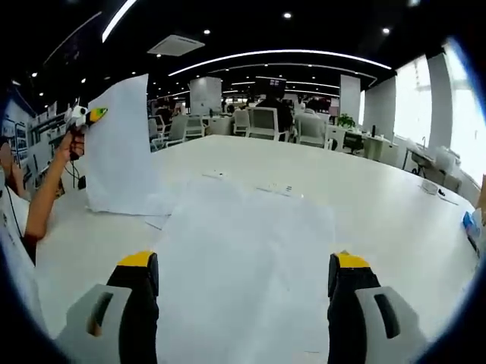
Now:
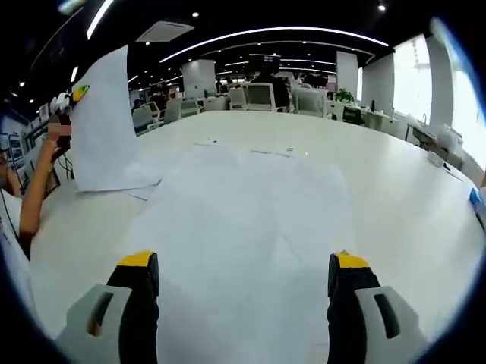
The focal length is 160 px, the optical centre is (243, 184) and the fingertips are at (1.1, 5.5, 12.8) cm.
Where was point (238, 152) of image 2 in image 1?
[242, 189]
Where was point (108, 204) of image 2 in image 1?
[120, 225]
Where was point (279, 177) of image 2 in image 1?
[279, 216]
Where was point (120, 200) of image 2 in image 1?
[133, 225]
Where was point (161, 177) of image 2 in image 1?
[172, 207]
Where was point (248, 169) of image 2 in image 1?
[251, 207]
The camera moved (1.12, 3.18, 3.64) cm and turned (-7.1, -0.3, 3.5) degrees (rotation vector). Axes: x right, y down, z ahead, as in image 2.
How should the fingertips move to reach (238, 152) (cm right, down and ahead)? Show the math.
In image 1: (242, 189)
Lens distortion: small
Corrected for the turn = (242, 189) rotated by (7.1, 0.3, -3.5) degrees = (243, 169)
Shift in y = 169 - 152 = 17 px
Pixels from centre = 169 - 184 = -15 px
Depth = (focal length · move down - pixels from centre · move ahead) / shift = (160 · 3.18 - (-15) · 3.64) / 17 = (508.8 - (-54.6)) / 17 = 563.4 / 17 = 33.1 cm
Right of the camera = (x - centre x) · depth / focal length = (238 - 243) · 33.1 / 160 = -1.0 cm
Down from the camera = (y - centre y) · depth / focal length = (152 - 184) · 33.1 / 160 = -6.6 cm
From the fingertips = (right, down, depth) - fingertips = (-1.0, -6.6, 33.1) - (1.1, 5.5, 12.8) = (-2.1, -12.1, 20.3) cm
If I closed now, would that point be between the fingertips? no
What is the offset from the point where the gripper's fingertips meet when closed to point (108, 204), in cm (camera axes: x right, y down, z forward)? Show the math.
In image 1: (120, 225)
Lens distortion: too large to triangulate
Depth ≈ 20.9 cm
Right of the camera ≈ -24.1 cm
Down from the camera ≈ 3.6 cm
From the fingertips = (right, down, depth) - fingertips = (-24.1, 3.6, 20.9) - (1.1, 5.5, 12.8) = (-25.2, -1.9, 8.1) cm
If I closed now, would that point be between the fingertips? no
